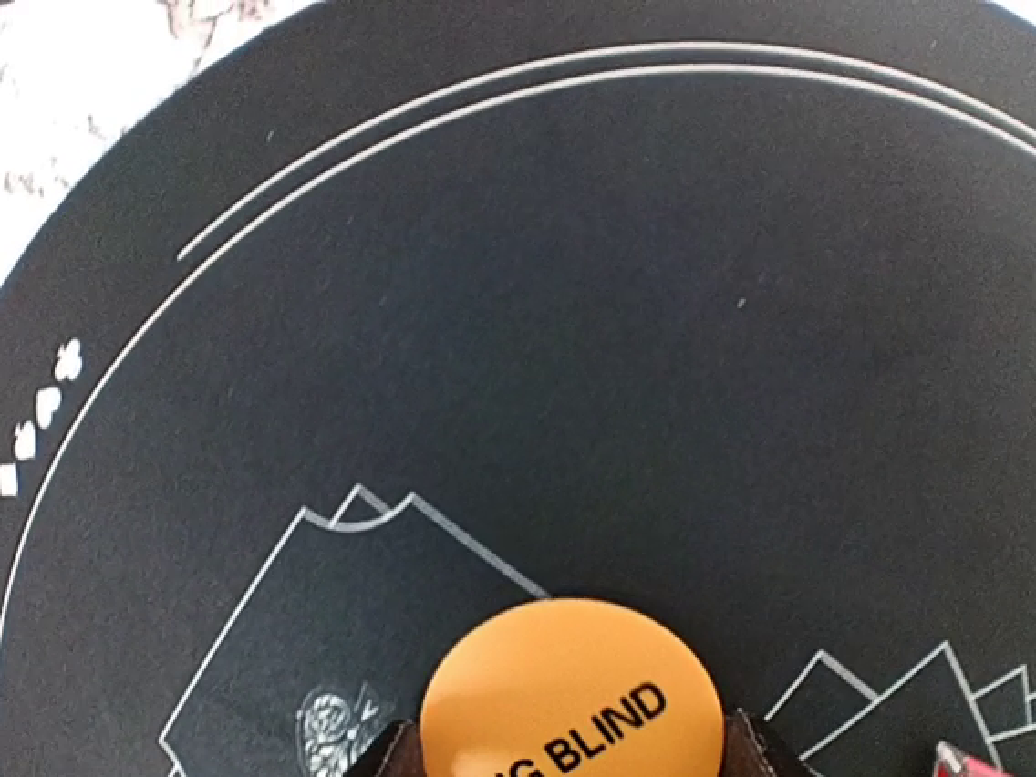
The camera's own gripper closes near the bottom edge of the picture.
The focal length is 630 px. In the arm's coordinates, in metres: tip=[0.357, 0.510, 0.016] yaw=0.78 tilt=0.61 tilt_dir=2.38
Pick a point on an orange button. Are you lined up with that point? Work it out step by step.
Orange button: pixel (573, 715)
Where the gripper would land if it went straight down: (575, 751)
Gap right in the picture ~ 0.000 m
Gap up in the picture ~ 0.007 m
Picture right, in the arm's axes = (cos(yaw), sin(yaw)) = (cos(0.78), sin(0.78)) = (0.711, 0.703)
Picture up, in the arm's axes = (-sin(yaw), cos(yaw)) = (-0.703, 0.711)
Move = gap right * picture right + gap up * picture up = 0.000 * (0.711, 0.703) + 0.007 * (-0.703, 0.711) = (-0.005, 0.005) m
Target = tip + move = (0.357, 0.510) + (-0.005, 0.005) = (0.352, 0.515) m
Distance to move = sqrt((-0.005)**2 + 0.005**2) = 0.007 m
Lined up (within 0.02 m)? 0.007 < 0.02, so yes
